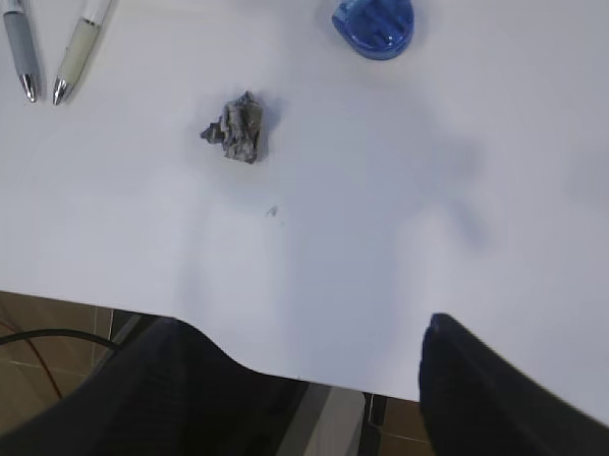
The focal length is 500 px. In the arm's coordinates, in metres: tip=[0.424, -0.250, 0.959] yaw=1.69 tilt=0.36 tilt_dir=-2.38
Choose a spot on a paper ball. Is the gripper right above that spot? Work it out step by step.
Paper ball: pixel (238, 128)
Where the gripper would land: (357, 228)
Gap right in the image ~ -0.065 m
Gap up in the image ~ 0.055 m
Image right, in the arm's axes = (cos(yaw), sin(yaw)) = (cos(1.69), sin(1.69)) = (-0.119, 0.993)
Image up, in the arm's axes = (-sin(yaw), cos(yaw)) = (-0.993, -0.119)
Move = gap right * image right + gap up * image up = -0.065 * (-0.119, 0.993) + 0.055 * (-0.993, -0.119) = (-0.047, -0.071) m
New position = tip + move = (0.424, -0.250) + (-0.047, -0.071) = (0.377, -0.321) m
Length of the move = sqrt((-0.047)**2 + (-0.071)**2) = 0.085 m
Lined up (within 0.02 m)? 0.085 >= 0.02, so no
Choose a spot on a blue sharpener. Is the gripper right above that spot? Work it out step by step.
Blue sharpener: pixel (373, 22)
Where the gripper would land: (357, 228)
Gap right in the image ~ 0.006 m
Gap up in the image ~ 0.109 m
Image right, in the arm's axes = (cos(yaw), sin(yaw)) = (cos(1.69), sin(1.69)) = (-0.119, 0.993)
Image up, in the arm's axes = (-sin(yaw), cos(yaw)) = (-0.993, -0.119)
Move = gap right * image right + gap up * image up = 0.006 * (-0.119, 0.993) + 0.109 * (-0.993, -0.119) = (-0.109, -0.007) m
New position = tip + move = (0.424, -0.250) + (-0.109, -0.007) = (0.315, -0.257) m
Length of the move = sqrt((-0.109)**2 + (-0.007)**2) = 0.109 m
Lined up (within 0.02 m)? 0.109 >= 0.02, so no
